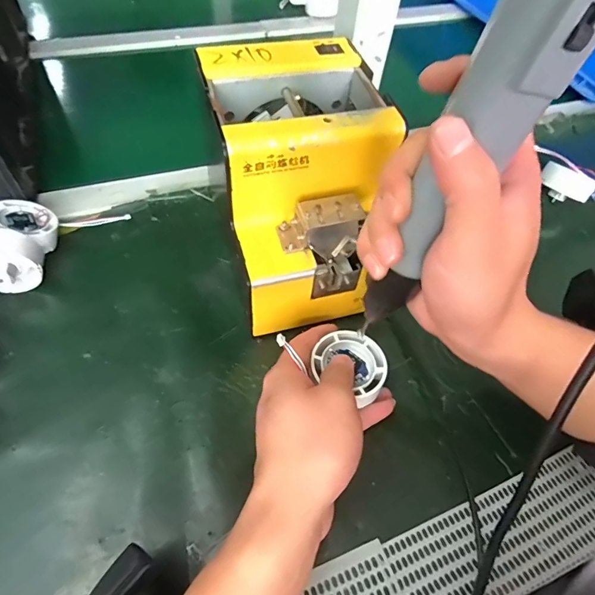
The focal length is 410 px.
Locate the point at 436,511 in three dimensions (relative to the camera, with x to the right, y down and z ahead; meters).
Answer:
(0.092, 0.142, 0.271)

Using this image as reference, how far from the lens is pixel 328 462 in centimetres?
20.8

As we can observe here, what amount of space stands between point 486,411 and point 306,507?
18.0 centimetres

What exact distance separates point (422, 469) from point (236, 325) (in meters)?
0.18

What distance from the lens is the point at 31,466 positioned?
0.891 feet

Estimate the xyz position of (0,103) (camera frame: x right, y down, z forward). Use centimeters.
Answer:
(-29.8, -19.5, 41.0)

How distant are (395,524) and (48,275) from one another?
34.1cm

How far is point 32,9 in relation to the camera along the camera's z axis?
0.76m

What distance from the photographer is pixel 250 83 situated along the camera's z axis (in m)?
0.30

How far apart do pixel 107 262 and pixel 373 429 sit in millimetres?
272

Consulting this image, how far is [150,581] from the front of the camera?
8.42 inches

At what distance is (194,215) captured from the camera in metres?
0.41

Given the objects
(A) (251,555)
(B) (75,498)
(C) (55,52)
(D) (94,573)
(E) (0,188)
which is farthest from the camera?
(C) (55,52)

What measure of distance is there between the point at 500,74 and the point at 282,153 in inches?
5.60

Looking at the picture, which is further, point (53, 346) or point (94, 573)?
point (53, 346)

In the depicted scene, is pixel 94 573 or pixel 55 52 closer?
pixel 94 573

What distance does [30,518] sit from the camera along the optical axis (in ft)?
0.84

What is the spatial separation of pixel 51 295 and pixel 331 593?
313mm

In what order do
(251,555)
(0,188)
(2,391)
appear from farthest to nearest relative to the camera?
1. (0,188)
2. (2,391)
3. (251,555)

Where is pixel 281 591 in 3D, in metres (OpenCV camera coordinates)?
(-0.007, 0.137, 0.190)

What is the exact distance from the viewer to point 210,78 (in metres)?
0.29

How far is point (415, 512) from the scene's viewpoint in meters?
0.27

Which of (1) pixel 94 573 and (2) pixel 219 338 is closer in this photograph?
(1) pixel 94 573
